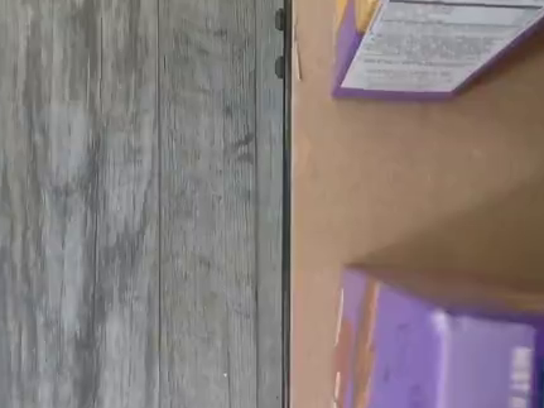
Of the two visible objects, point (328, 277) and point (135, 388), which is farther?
point (135, 388)

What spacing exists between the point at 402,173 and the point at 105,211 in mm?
150

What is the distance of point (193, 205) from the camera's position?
37.3 centimetres

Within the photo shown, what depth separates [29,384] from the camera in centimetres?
36.9

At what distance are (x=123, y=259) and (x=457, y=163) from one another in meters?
0.167

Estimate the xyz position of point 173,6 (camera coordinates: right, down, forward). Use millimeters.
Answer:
(-48, -95, 377)

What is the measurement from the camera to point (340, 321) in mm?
292

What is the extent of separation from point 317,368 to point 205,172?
0.392ft

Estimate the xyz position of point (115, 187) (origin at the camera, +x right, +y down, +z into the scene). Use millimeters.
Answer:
(-75, -8, 373)

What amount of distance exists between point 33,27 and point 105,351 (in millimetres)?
159

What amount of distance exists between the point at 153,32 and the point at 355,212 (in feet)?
0.474

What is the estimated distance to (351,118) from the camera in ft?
1.003

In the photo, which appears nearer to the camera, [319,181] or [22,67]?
[319,181]

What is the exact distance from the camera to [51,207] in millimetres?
372

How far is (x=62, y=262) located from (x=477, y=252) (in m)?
0.196

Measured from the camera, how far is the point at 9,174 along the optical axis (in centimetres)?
37.3

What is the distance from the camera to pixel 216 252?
1.222 ft

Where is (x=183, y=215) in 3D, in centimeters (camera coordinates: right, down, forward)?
(-4.3, 0.6, 37.3)

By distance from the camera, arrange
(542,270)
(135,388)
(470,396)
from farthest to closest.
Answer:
(135,388)
(542,270)
(470,396)

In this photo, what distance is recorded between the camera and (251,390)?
1.213 ft

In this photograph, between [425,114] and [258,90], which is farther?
[258,90]

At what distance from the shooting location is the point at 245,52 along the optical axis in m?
0.376

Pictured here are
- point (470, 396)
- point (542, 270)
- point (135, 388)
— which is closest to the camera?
point (470, 396)
